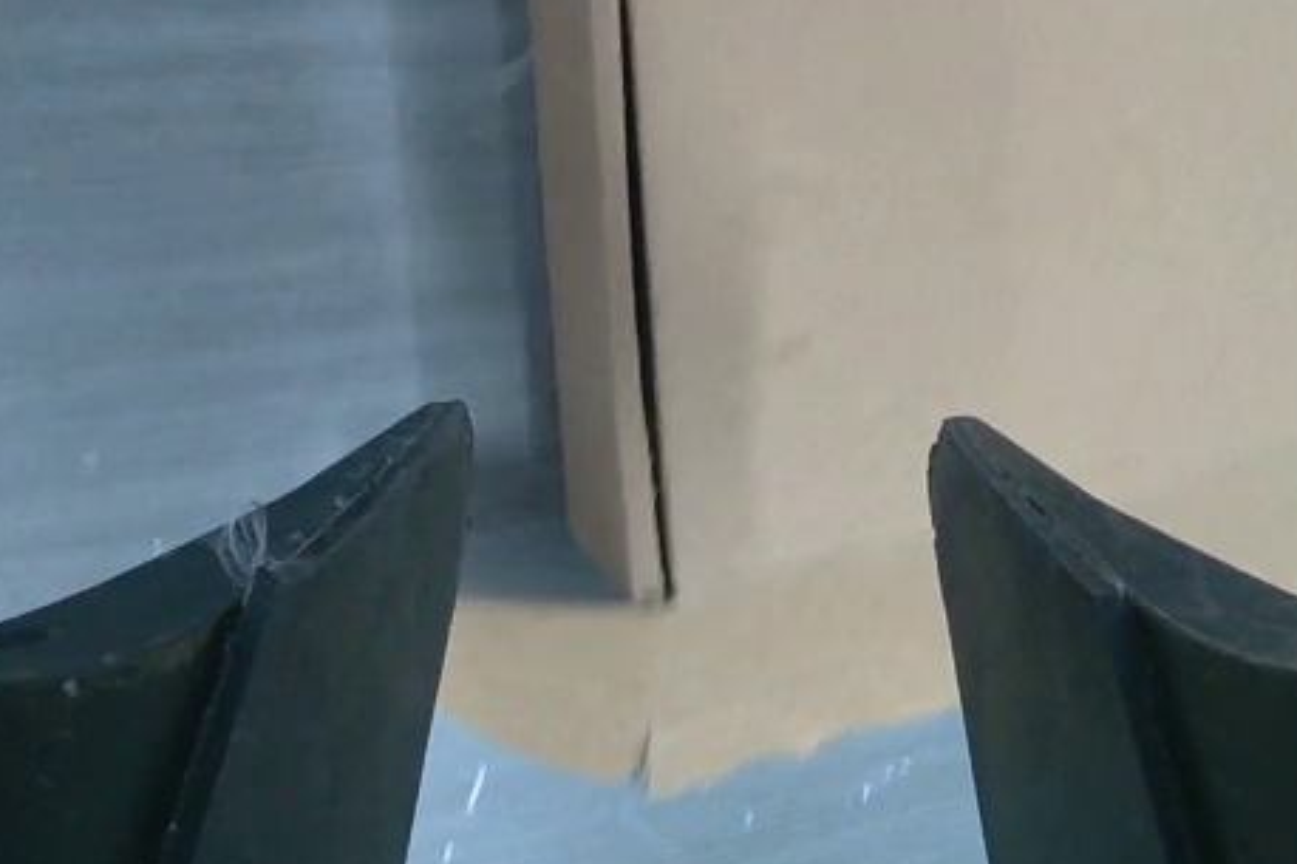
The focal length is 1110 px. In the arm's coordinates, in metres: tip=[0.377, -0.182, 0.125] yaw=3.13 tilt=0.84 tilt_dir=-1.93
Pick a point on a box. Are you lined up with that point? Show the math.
Box: pixel (1066, 12)
Going straight down, the gripper lands at: (582, 355)
Offset right in the picture ~ 0.094 m
Offset up in the picture ~ 0.065 m
Picture right, in the arm's axes = (cos(yaw), sin(yaw)) = (cos(3.13), sin(3.13)) = (-1.000, 0.012)
Picture up, in the arm's axes = (-sin(yaw), cos(yaw)) = (-0.012, -1.000)
Move = offset right * picture right + offset up * picture up = 0.094 * (-1.000, 0.012) + 0.065 * (-0.012, -1.000) = (-0.095, -0.064) m
Goal = tip + move = (0.377, -0.182) + (-0.095, -0.064) = (0.282, -0.246) m
Length of the move = sqrt((-0.095)**2 + (-0.064)**2) = 0.115 m
Lined up (within 0.02 m)? 0.115 >= 0.02, so no
